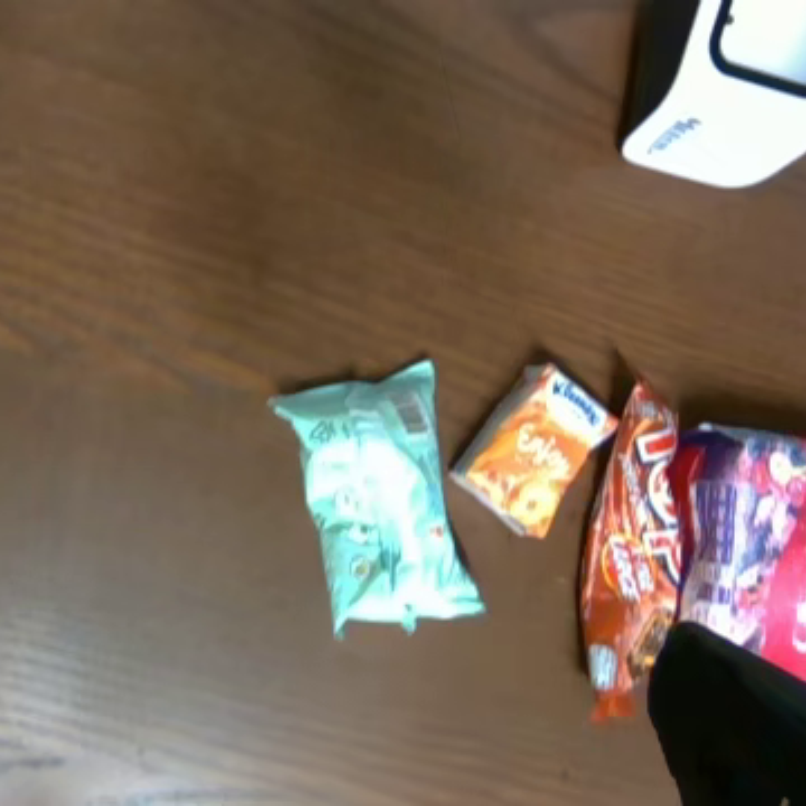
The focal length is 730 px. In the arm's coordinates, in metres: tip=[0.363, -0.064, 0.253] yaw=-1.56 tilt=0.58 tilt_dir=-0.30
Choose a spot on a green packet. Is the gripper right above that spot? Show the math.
Green packet: pixel (363, 424)
Spot straight below the gripper: (190, 523)
Offset right in the image: about 0.079 m
Offset up in the image: about 0.048 m
Image right, in the arm's axes = (cos(yaw), sin(yaw)) = (cos(-1.56), sin(-1.56)) = (0.011, -1.000)
Image up, in the arm's axes = (-sin(yaw), cos(yaw)) = (1.000, 0.011)
Move = offset right * image right + offset up * image up = 0.079 * (0.011, -1.000) + 0.048 * (1.000, 0.011) = (0.049, -0.078) m
Target = tip + move = (0.363, -0.064) + (0.049, -0.078) = (0.412, -0.142) m
Length of the move = sqrt(0.049^2 + (-0.078)^2) = 0.092 m
Lined up (within 0.02 m)? 0.092 >= 0.02, so no
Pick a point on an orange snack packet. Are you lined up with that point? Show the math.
Orange snack packet: pixel (551, 424)
Spot straight below the gripper: (190, 523)
Offset right in the image: about 0.171 m
Offset up in the image: about 0.049 m
Image right, in the arm's axes = (cos(yaw), sin(yaw)) = (cos(-1.56), sin(-1.56)) = (0.011, -1.000)
Image up, in the arm's axes = (-sin(yaw), cos(yaw)) = (1.000, 0.011)
Move = offset right * image right + offset up * image up = 0.171 * (0.011, -1.000) + 0.049 * (1.000, 0.011) = (0.051, -0.170) m
Target = tip + move = (0.363, -0.064) + (0.051, -0.170) = (0.414, -0.234) m
Length of the move = sqrt(0.051^2 + (-0.170)^2) = 0.177 m
Lined up (within 0.02 m)? 0.177 >= 0.02, so no
